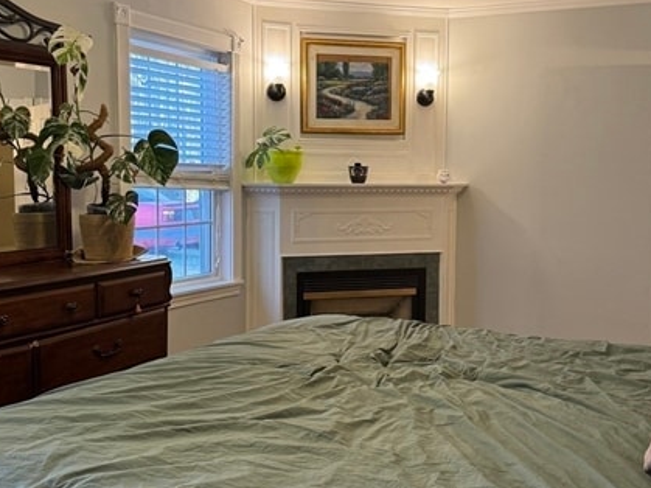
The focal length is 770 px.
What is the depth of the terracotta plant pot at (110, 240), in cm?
348.0
